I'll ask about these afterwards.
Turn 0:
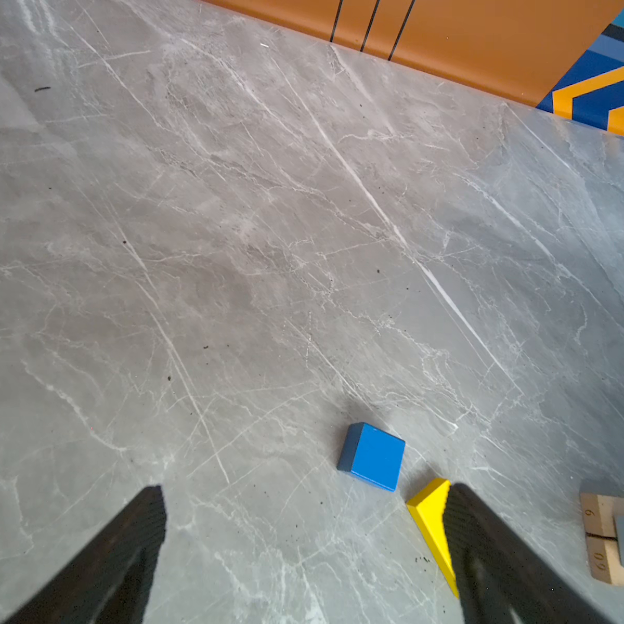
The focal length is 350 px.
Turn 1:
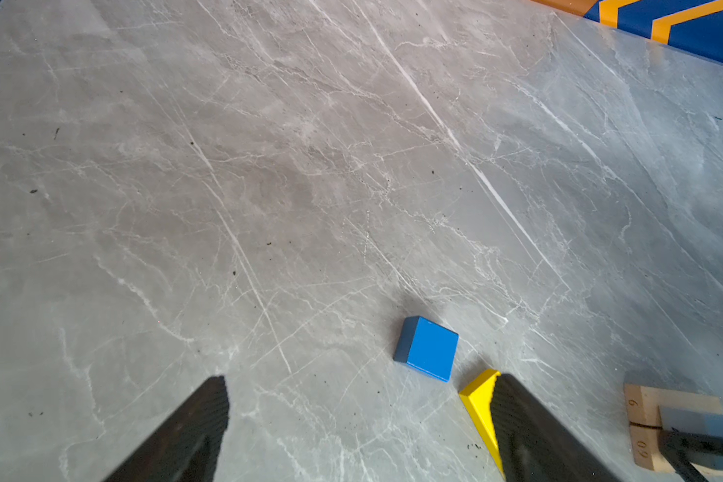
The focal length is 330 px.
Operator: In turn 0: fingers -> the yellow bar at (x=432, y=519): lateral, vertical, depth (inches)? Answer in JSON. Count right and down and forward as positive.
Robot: {"right_in": 3.3, "down_in": 5.0, "forward_in": 3.2}
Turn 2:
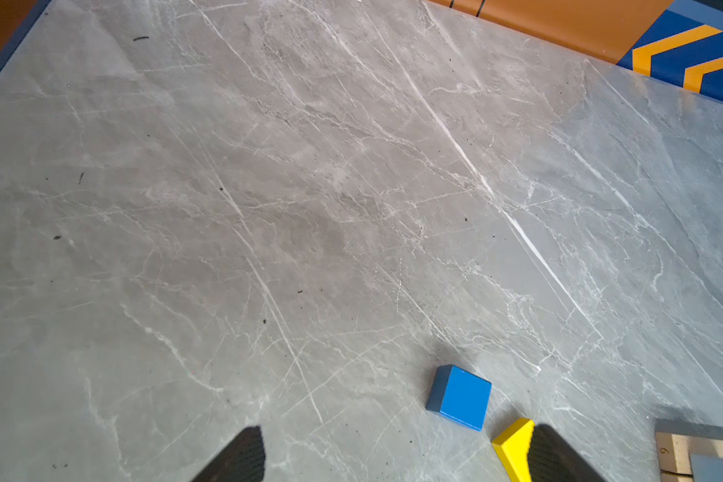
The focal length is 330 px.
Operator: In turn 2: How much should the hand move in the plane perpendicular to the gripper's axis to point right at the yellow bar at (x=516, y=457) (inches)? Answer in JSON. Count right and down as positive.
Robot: {"right_in": 3.2, "down_in": 5.0}
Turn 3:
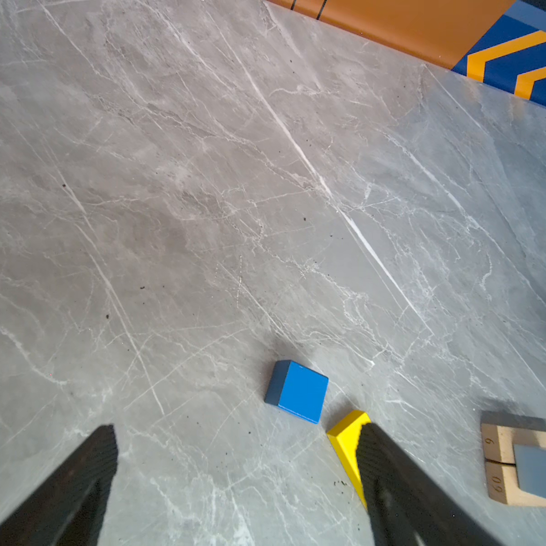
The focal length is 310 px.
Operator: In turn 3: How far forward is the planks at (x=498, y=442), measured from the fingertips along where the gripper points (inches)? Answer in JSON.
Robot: {"answer_in": 3.8}
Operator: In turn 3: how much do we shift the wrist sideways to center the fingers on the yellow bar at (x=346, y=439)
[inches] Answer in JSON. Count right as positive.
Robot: {"right_in": 3.1}
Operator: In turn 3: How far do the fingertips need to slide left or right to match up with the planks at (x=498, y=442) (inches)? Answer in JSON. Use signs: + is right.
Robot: {"right_in": 8.3}
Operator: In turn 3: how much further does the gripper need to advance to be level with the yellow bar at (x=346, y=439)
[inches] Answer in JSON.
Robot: {"answer_in": 3.1}
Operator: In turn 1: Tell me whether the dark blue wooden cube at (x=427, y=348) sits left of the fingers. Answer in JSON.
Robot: {"answer": false}
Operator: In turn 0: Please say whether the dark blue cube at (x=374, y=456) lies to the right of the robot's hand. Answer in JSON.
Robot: {"answer": true}
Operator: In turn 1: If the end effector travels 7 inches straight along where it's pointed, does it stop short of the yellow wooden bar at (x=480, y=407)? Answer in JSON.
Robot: {"answer": false}
